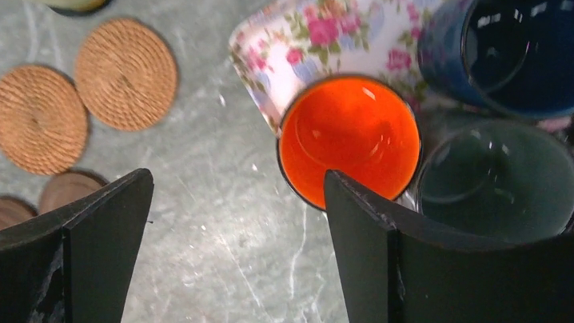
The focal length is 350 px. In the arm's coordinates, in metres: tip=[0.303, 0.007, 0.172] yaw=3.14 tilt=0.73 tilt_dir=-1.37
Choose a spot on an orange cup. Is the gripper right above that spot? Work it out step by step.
Orange cup: pixel (349, 129)
Where the gripper would land: (276, 125)
Error right in the image ≈ 0.059 m
Error up in the image ≈ 0.000 m
Image right, in the arm's axes = (cos(yaw), sin(yaw)) = (cos(3.14), sin(3.14)) = (-1.000, 0.002)
Image up, in the arm's axes = (-sin(yaw), cos(yaw)) = (-0.002, -1.000)
Move = error right × image right + error up × image up = 0.059 × (-1.000, 0.002) + 0.000 × (-0.002, -1.000) = (-0.059, 0.000) m
Target = tip + move = (0.303, 0.007) + (-0.059, 0.000) = (0.244, 0.007) m
Distance to move = √((-0.059)² + 0.000²) = 0.059 m
Lined up (within 0.02 m)? 0.059 ≥ 0.02, so no
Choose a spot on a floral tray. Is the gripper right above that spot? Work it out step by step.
Floral tray: pixel (342, 23)
Where the gripper would land: (276, 125)
Error right in the image ≈ 0.052 m
Error up in the image ≈ 0.083 m
Image right, in the arm's axes = (cos(yaw), sin(yaw)) = (cos(3.14), sin(3.14)) = (-1.000, 0.002)
Image up, in the arm's axes = (-sin(yaw), cos(yaw)) = (-0.002, -1.000)
Move = error right × image right + error up × image up = 0.052 × (-1.000, 0.002) + 0.083 × (-0.002, -1.000) = (-0.052, -0.083) m
Target = tip + move = (0.303, 0.007) + (-0.052, -0.083) = (0.251, -0.076) m
Distance to move = √((-0.052)² + (-0.083)²) = 0.098 m
Lined up (within 0.02 m)? 0.098 ≥ 0.02, so no
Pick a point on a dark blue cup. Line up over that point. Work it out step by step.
Dark blue cup: pixel (502, 39)
Where the gripper would land: (276, 125)
Error right in the image ≈ 0.169 m
Error up in the image ≈ 0.069 m
Image right, in the arm's axes = (cos(yaw), sin(yaw)) = (cos(3.14), sin(3.14)) = (-1.000, 0.002)
Image up, in the arm's axes = (-sin(yaw), cos(yaw)) = (-0.002, -1.000)
Move = error right × image right + error up × image up = 0.169 × (-1.000, 0.002) + 0.069 × (-0.002, -1.000) = (-0.169, -0.069) m
Target = tip + move = (0.303, 0.007) + (-0.169, -0.069) = (0.134, -0.062) m
Distance to move = √((-0.169)² + (-0.069)²) = 0.183 m
Lined up before moving (within 0.02 m)? 0.183 ≥ 0.02, so no
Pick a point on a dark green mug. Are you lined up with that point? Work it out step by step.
Dark green mug: pixel (497, 183)
Where the gripper would land: (276, 125)
Error right in the image ≈ 0.168 m
Error up in the image ≈ -0.038 m
Image right, in the arm's axes = (cos(yaw), sin(yaw)) = (cos(3.14), sin(3.14)) = (-1.000, 0.002)
Image up, in the arm's axes = (-sin(yaw), cos(yaw)) = (-0.002, -1.000)
Move = error right × image right + error up × image up = 0.168 × (-1.000, 0.002) + (-0.038) × (-0.002, -1.000) = (-0.168, 0.038) m
Target = tip + move = (0.303, 0.007) + (-0.168, 0.038) = (0.135, 0.045) m
Distance to move = √((-0.168)² + 0.038²) = 0.172 m
Lined up (within 0.02 m)? 0.172 ≥ 0.02, so no
